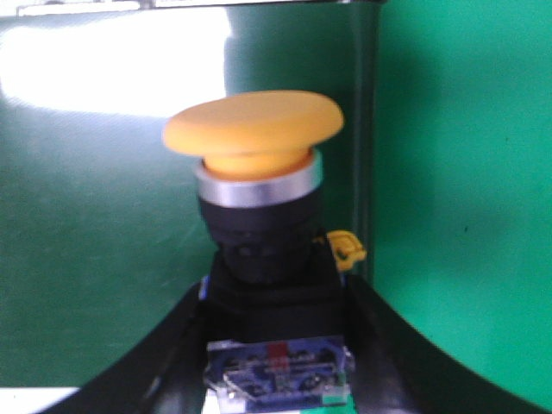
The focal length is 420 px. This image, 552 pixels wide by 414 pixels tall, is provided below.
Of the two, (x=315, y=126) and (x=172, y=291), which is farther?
(x=172, y=291)

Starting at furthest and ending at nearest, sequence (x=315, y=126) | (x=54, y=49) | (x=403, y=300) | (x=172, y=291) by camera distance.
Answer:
(x=403, y=300)
(x=172, y=291)
(x=54, y=49)
(x=315, y=126)

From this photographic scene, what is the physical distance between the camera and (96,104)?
0.516ft

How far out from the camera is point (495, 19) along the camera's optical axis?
191 millimetres

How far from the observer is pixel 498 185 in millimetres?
208

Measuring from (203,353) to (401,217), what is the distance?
140 mm

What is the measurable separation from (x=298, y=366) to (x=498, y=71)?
6.50 inches

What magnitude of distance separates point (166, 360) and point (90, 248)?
0.361ft

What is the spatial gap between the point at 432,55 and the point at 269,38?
3.28 inches

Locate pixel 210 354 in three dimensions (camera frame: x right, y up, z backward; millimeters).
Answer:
(-15, -37, -101)

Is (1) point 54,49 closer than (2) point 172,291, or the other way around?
(1) point 54,49

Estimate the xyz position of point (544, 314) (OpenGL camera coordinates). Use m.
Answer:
(0.141, -0.061, -0.223)

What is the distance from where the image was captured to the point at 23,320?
7.03 inches

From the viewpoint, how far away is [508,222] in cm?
21.2

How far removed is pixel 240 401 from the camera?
4.28 inches

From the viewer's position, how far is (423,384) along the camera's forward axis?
67 mm

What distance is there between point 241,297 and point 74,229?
0.099m

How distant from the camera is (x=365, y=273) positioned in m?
0.187

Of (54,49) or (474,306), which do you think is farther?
(474,306)

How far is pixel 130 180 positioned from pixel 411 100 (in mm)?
128

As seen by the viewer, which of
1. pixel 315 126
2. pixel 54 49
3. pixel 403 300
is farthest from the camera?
pixel 403 300

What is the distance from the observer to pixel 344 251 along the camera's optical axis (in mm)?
127

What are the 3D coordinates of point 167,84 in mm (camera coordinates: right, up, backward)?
(-38, 41, -155)
